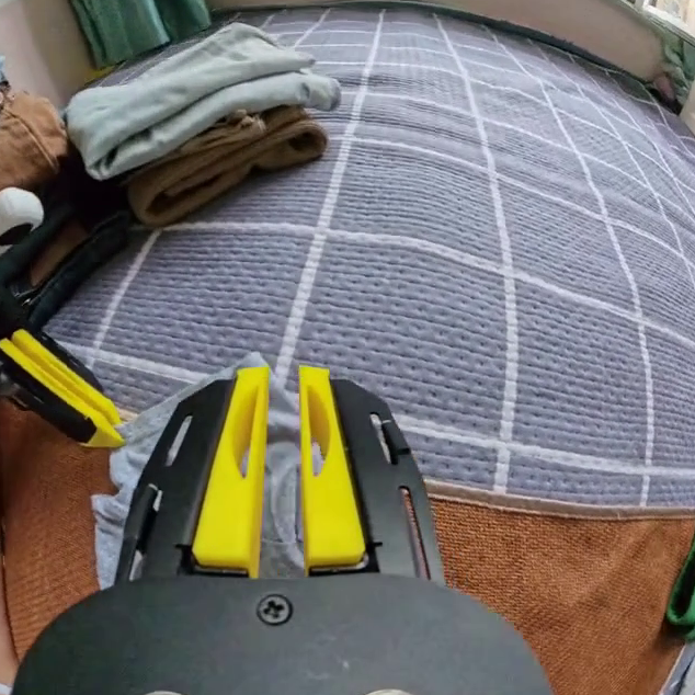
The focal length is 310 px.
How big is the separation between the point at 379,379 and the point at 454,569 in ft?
0.596

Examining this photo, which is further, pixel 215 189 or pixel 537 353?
pixel 215 189

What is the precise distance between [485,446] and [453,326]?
11.7cm

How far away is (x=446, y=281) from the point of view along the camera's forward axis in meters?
0.318

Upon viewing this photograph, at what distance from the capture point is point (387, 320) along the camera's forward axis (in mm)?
295

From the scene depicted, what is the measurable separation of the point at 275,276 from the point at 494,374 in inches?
9.37

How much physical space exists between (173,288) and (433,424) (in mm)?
301

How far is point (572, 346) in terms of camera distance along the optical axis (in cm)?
30.1

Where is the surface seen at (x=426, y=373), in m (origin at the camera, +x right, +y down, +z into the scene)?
(0.073, 0.023, 0.279)

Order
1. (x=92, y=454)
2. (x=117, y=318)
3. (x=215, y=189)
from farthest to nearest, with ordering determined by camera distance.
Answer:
(x=215, y=189) > (x=117, y=318) > (x=92, y=454)

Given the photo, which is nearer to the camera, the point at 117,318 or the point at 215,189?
the point at 117,318

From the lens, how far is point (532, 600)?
0.202 metres

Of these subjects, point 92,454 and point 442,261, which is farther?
point 442,261

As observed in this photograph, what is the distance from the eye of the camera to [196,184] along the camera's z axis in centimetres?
33.1

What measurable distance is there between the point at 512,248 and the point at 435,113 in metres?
0.307

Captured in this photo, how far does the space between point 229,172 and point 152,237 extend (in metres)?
0.129

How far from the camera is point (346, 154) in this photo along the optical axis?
1.275ft

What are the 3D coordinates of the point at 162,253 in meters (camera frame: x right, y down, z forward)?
(-0.218, -0.118, 0.320)

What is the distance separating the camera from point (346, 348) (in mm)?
284

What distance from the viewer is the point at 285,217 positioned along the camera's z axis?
1.114ft

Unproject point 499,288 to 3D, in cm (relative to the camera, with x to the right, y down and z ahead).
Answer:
(16.9, -6.6, 32.3)

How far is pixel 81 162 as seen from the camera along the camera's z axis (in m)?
0.258

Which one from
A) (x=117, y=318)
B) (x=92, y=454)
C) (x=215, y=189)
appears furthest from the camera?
(x=215, y=189)
